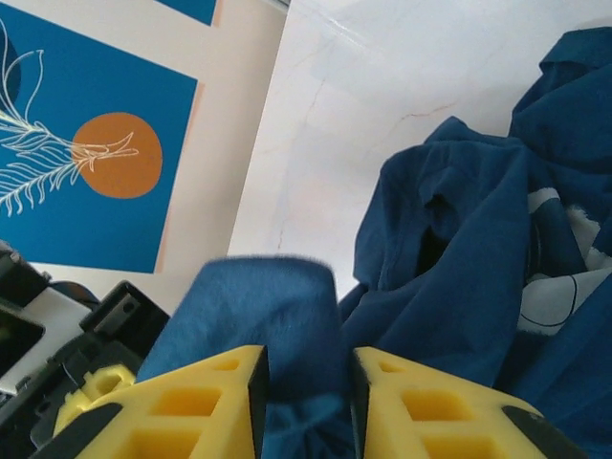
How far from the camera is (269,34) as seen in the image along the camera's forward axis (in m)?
0.82

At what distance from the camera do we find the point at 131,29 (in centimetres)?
67.8

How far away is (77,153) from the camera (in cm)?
67.3

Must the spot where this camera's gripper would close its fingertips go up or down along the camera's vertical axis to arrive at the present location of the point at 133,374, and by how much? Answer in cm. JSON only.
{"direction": "down", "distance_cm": 3.4}

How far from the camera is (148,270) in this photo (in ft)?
2.56

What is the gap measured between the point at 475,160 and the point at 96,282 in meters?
0.72

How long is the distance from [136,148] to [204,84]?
7.47 inches

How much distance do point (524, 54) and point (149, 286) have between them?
0.75 meters

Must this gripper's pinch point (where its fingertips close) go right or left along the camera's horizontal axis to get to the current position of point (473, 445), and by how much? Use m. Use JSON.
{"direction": "right", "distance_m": 0.025}

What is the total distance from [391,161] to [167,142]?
535mm

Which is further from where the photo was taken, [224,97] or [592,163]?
[224,97]

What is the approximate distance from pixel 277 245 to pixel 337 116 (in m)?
0.23

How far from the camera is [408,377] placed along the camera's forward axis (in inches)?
2.89

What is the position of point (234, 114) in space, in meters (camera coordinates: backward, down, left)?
(-0.813, -0.250, 0.150)

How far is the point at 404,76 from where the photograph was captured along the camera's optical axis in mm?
460

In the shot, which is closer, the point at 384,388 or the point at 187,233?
the point at 384,388

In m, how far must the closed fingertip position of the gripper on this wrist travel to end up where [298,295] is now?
0.02

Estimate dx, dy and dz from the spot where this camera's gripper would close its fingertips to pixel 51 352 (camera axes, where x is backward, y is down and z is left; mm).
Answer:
(-98, 30, 132)

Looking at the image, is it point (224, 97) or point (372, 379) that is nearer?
point (372, 379)

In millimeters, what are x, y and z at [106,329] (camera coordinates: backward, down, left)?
(-205, 55, 108)

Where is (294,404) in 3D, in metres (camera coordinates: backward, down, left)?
(-0.109, 0.051, 0.003)

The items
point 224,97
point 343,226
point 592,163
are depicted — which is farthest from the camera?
point 224,97

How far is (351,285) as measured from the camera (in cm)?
47.7

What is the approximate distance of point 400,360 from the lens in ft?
0.27

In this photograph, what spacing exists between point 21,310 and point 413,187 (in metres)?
0.30

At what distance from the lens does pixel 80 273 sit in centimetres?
71.5

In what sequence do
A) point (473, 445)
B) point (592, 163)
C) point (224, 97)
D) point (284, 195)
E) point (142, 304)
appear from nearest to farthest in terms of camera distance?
point (473, 445) < point (142, 304) < point (592, 163) < point (284, 195) < point (224, 97)
